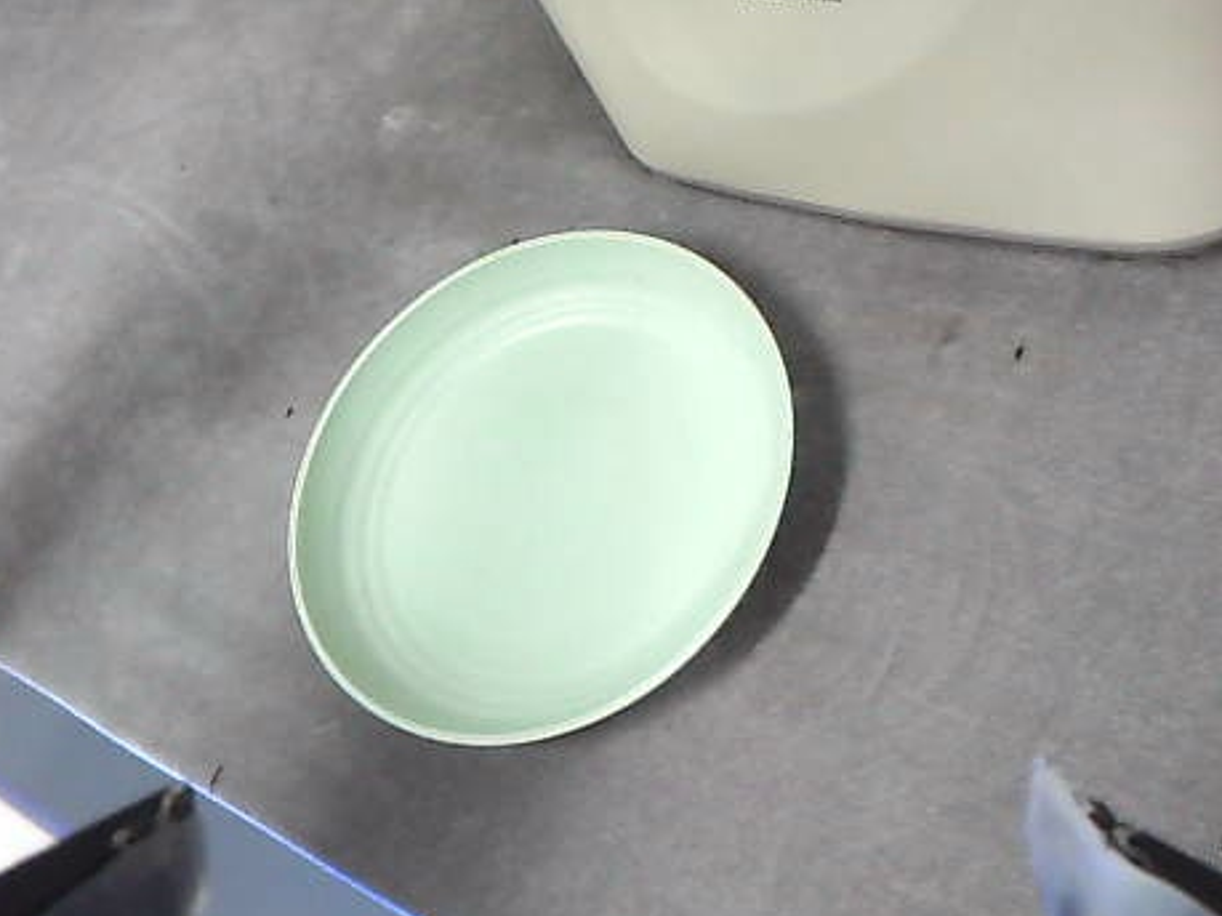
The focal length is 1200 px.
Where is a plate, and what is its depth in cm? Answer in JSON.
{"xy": [544, 475], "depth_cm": 44.6}
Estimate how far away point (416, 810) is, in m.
0.425
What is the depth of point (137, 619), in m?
0.510
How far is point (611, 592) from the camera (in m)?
0.416
